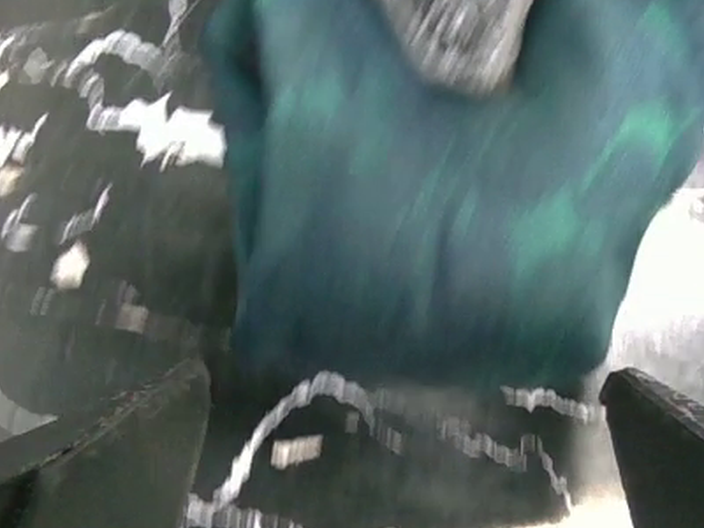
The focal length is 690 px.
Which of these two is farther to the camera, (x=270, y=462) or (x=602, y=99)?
(x=270, y=462)

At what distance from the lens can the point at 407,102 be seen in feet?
0.307

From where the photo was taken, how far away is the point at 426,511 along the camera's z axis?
15.8cm

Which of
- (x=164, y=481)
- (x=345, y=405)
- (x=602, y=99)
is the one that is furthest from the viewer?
(x=345, y=405)

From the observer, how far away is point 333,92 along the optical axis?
94 millimetres

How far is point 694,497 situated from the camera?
0.334ft

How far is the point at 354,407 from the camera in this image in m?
0.158

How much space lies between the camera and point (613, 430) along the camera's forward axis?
0.462 ft

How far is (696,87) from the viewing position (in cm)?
8.8

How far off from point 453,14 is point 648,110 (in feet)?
0.096

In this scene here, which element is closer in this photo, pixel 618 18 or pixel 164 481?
pixel 618 18

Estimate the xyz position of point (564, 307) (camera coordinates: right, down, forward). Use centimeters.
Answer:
(3.1, 0.6, 9.7)

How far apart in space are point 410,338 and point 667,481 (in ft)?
0.178

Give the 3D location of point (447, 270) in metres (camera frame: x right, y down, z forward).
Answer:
(0.013, 0.001, 0.095)

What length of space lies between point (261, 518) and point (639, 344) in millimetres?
98

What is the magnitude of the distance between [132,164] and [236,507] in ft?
0.266

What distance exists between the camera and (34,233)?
6.24 inches

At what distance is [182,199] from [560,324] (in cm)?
9.4

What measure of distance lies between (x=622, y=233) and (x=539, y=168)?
0.049ft

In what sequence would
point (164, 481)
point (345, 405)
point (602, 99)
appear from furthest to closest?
point (345, 405) → point (164, 481) → point (602, 99)

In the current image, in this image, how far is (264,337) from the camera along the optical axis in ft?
0.358

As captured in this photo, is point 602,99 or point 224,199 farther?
point 224,199

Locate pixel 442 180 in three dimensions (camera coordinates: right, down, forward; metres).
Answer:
(0.012, -0.011, 0.093)
